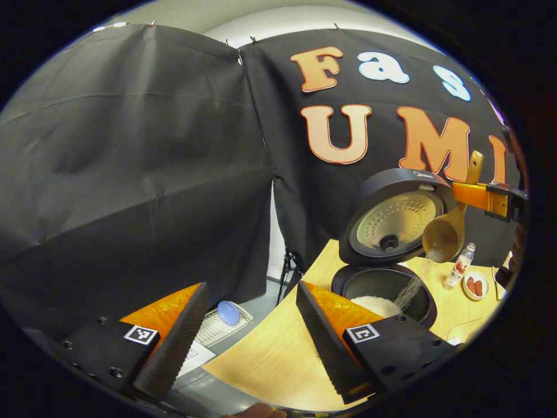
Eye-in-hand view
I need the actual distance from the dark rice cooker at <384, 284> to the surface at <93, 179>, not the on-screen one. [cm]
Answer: Roughly 78.9 cm.
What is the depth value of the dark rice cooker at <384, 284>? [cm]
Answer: Roughly 37.3 cm.
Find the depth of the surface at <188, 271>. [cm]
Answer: Roughly 61.9 cm.
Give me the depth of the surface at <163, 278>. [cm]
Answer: Roughly 50.8 cm.
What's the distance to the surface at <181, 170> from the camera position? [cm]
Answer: Roughly 53.8 cm.
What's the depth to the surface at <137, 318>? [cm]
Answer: Roughly 6.9 cm.
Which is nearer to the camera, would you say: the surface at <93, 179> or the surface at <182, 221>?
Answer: The surface at <93, 179>.
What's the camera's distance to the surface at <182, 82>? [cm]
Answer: Roughly 48.8 cm.
